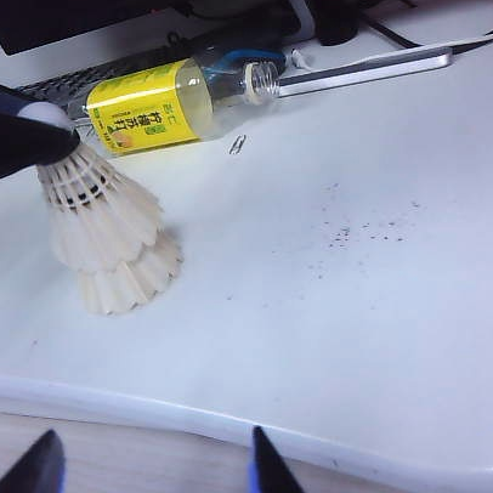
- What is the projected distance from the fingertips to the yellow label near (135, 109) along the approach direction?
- 35.2 centimeters
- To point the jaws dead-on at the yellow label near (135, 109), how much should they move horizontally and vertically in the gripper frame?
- left 5.8 centimeters, down 7.1 centimeters
